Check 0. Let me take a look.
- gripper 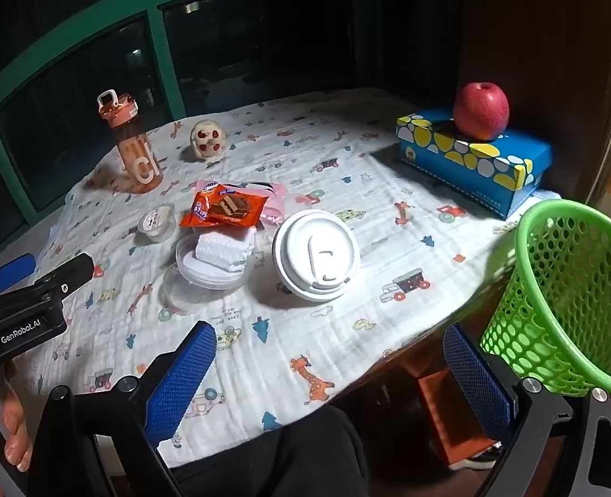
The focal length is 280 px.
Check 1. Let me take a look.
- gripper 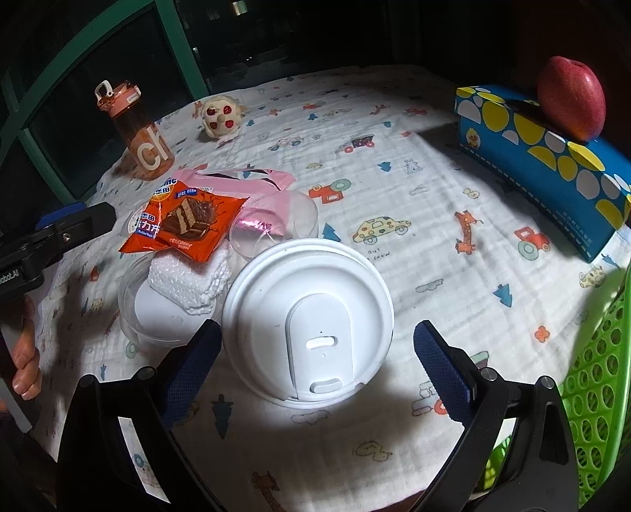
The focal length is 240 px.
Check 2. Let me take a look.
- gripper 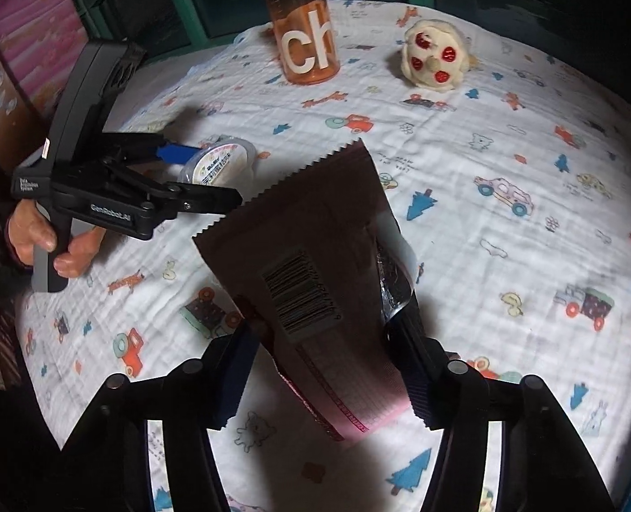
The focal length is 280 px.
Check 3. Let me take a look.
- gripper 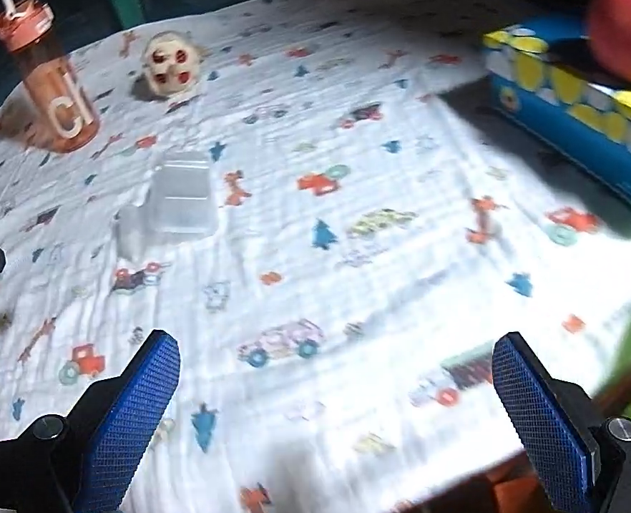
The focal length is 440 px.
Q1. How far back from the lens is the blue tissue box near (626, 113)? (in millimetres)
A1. Around 228 mm.

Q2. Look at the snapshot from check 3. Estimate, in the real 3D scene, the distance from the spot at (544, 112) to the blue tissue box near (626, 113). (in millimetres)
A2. Around 92 mm.

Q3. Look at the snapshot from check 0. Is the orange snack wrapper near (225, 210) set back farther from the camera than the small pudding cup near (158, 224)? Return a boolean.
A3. False

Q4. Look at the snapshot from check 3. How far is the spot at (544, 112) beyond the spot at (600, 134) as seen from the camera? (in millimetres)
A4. Around 51 mm.

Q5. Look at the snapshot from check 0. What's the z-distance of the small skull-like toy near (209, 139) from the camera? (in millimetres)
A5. Around 542 mm.

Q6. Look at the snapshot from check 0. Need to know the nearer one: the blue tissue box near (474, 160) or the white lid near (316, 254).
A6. The white lid.

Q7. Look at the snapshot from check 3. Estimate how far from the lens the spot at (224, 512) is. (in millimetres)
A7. Around 207 mm.

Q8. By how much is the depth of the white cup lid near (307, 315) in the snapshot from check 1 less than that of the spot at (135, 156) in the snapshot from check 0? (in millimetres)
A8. 370 mm.

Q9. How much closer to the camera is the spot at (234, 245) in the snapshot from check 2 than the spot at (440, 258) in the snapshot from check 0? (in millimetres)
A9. 202 mm.

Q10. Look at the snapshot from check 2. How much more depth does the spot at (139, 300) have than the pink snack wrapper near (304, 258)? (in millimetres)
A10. Around 101 mm.

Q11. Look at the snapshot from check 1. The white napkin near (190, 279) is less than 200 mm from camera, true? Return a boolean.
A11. True

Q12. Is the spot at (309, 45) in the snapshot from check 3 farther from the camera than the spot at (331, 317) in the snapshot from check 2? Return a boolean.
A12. True

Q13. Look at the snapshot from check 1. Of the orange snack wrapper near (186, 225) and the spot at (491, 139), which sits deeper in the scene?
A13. The spot at (491, 139).

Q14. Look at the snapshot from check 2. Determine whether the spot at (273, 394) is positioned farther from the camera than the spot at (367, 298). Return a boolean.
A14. True

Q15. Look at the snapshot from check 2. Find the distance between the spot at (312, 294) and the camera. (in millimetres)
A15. Around 96 mm.

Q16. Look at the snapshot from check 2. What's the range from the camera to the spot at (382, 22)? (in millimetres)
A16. Around 340 mm.

